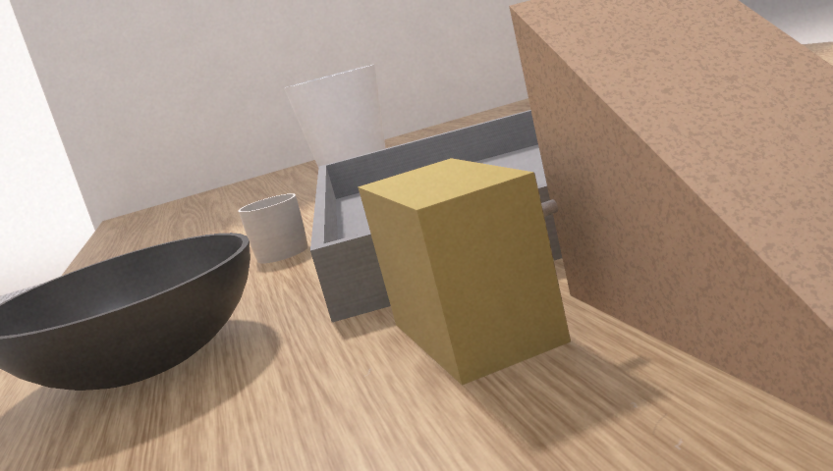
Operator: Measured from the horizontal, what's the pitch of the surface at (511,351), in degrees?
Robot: 90°
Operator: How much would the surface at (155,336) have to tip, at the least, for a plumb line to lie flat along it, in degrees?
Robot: 29°
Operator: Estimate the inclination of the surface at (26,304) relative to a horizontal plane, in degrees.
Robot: 77°
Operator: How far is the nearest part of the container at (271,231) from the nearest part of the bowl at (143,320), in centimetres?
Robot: 7 centimetres
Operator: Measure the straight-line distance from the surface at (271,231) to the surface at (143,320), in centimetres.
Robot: 18 centimetres
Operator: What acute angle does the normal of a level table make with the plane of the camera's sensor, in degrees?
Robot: 14°
